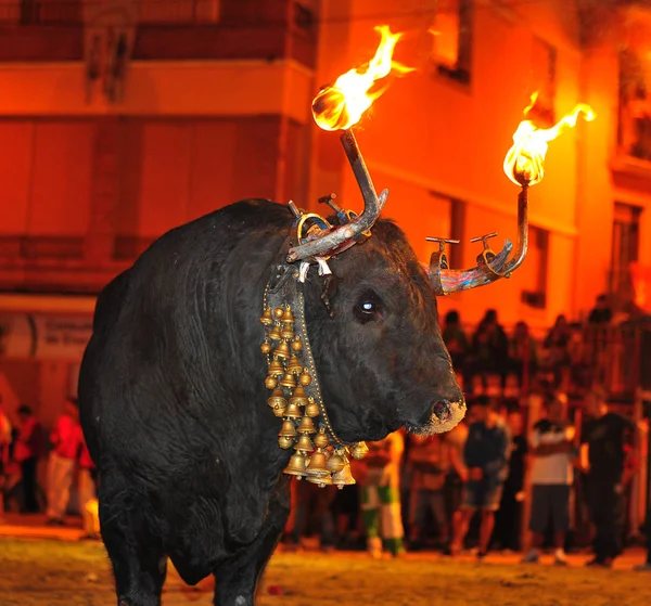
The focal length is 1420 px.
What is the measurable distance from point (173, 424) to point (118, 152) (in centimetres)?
1911

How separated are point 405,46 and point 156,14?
13960mm

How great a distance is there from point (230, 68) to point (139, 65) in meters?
1.65

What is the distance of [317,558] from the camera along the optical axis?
1542cm

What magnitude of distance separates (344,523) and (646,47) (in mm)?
11287

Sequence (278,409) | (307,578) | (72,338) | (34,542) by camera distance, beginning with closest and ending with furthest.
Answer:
(278,409) < (307,578) < (34,542) < (72,338)

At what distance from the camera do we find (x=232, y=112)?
23.3 meters

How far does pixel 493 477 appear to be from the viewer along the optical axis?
639 inches

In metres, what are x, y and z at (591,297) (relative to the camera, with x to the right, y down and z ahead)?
(5.79, -0.12, 30.81)

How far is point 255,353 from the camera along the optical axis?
559 cm

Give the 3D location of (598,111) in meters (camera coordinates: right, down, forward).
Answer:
(6.10, -4.29, 31.70)

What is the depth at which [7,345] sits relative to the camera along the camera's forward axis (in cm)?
2367

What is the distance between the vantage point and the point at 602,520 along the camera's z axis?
16.0 meters

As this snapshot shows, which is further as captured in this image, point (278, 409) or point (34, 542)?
point (34, 542)

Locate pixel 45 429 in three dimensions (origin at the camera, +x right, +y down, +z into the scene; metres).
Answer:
(-4.64, 2.10, 23.47)

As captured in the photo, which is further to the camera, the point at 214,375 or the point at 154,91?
the point at 154,91

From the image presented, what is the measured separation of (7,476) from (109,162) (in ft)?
19.9

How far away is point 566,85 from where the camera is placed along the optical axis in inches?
1131

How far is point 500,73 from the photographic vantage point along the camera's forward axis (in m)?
26.7

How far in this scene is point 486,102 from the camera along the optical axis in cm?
2645

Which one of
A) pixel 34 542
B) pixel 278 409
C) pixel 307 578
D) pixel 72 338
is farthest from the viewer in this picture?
pixel 72 338

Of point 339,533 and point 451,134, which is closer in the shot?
point 339,533

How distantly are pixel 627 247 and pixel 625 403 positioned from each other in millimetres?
12956
